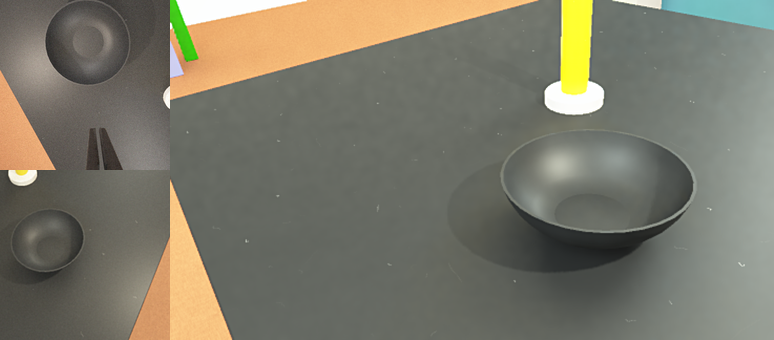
Range to point (18, 105)? Roughly is fine.
54 inches
What is the distance between the camera and the bowl near (87, 42)? Roughly is fine.
15 inches
How far is point (117, 113) from me, looking through this camera? Roughly is fine.
19 inches
